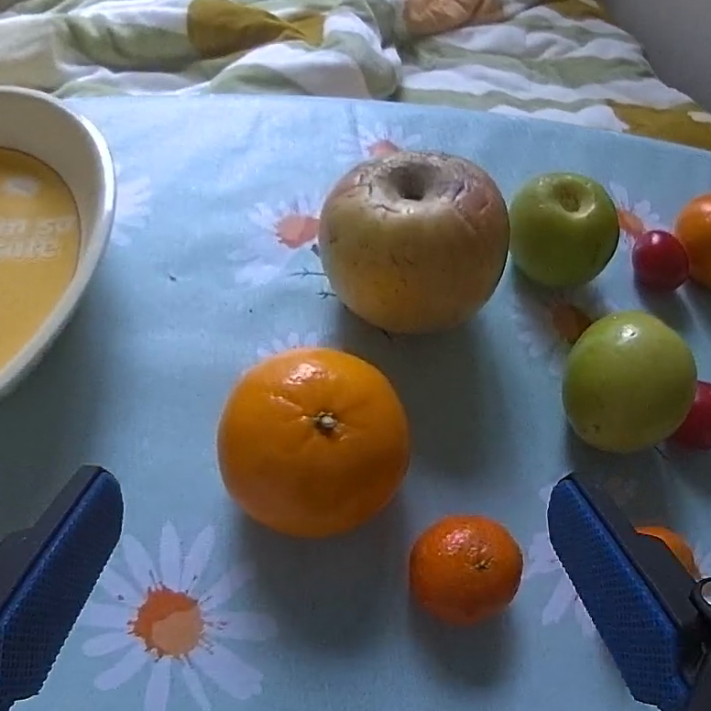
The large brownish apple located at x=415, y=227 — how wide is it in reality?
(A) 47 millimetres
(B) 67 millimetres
B
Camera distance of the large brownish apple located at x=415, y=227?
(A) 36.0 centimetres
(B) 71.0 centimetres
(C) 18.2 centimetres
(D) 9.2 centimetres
C
